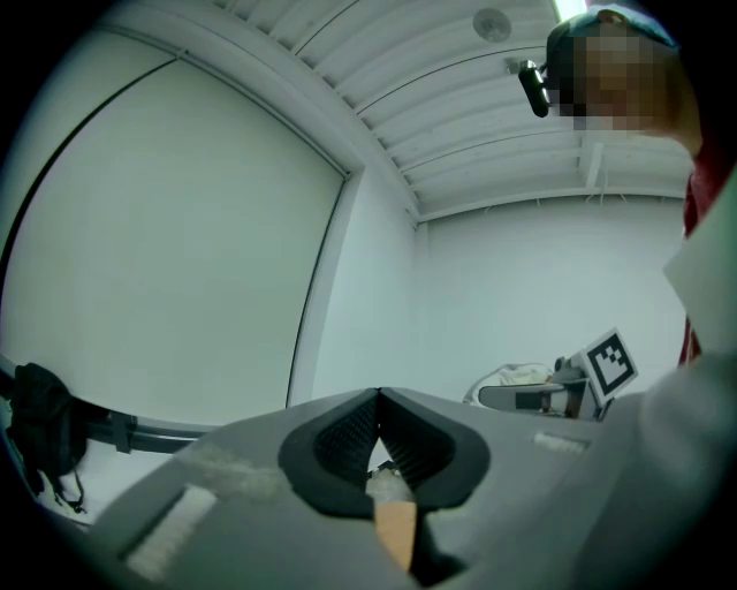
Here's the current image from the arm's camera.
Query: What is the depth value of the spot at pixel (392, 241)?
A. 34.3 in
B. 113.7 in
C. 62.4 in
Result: C
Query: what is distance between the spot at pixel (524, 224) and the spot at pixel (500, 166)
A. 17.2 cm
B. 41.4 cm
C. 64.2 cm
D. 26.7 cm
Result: C
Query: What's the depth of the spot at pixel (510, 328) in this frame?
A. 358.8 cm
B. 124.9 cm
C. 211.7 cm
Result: B
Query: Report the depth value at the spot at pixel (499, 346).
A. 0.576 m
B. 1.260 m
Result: B
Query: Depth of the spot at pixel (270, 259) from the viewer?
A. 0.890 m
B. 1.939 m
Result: A
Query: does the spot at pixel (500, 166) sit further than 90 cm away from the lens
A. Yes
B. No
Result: A
